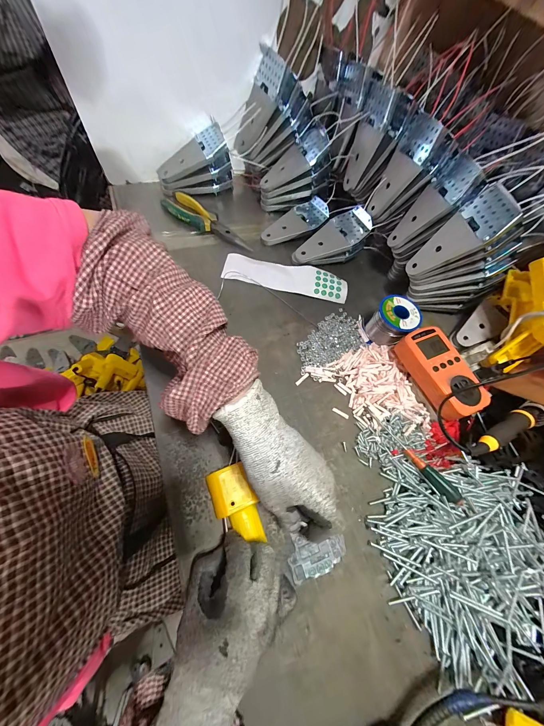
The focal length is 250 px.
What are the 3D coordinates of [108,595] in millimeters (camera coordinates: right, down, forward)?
(-157, 222, 239)

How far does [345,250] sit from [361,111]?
20.7 centimetres

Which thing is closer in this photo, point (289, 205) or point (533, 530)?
point (533, 530)

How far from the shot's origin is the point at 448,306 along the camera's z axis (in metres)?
0.454

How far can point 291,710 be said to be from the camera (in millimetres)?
232

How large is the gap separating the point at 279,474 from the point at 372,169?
50.9 centimetres

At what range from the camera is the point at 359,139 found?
419 millimetres

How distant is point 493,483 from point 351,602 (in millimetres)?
232

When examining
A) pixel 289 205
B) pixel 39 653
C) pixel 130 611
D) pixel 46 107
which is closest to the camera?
pixel 39 653

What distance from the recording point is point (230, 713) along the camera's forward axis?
0.194 m

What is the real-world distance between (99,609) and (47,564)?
0.259ft

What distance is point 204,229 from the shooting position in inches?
18.43

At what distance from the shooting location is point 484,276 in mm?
387

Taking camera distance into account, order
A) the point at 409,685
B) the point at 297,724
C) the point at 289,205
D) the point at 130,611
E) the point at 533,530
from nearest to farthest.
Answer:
the point at 297,724, the point at 409,685, the point at 533,530, the point at 130,611, the point at 289,205

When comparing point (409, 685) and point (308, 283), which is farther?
point (308, 283)

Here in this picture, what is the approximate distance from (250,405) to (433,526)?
0.275 m

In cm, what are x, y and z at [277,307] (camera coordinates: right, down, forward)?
(0.9, -9.5, 42.5)

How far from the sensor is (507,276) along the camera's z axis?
0.400 metres

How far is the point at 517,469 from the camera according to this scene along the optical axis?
1.074 ft

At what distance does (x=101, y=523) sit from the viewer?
0.266 m

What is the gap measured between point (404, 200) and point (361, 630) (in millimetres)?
591

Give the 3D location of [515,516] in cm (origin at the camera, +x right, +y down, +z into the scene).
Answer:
(30.3, 19.0, 30.9)

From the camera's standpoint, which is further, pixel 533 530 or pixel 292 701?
pixel 533 530
